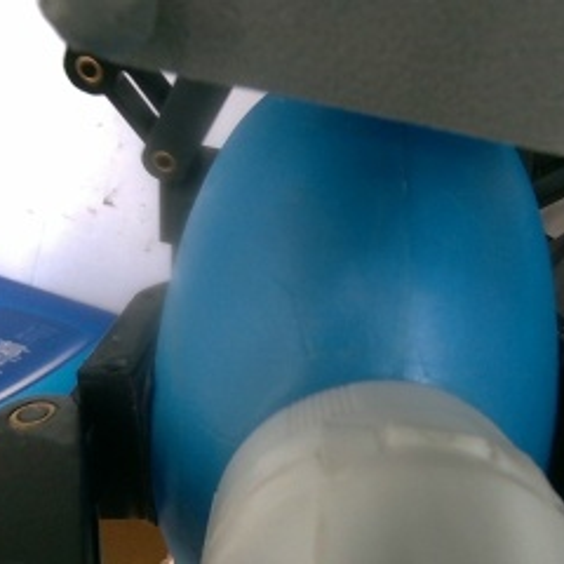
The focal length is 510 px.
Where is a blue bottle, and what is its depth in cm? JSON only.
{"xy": [363, 273], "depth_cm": 7.0}
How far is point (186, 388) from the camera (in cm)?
7.5
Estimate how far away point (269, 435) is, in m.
0.061
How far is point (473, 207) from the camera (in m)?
0.075
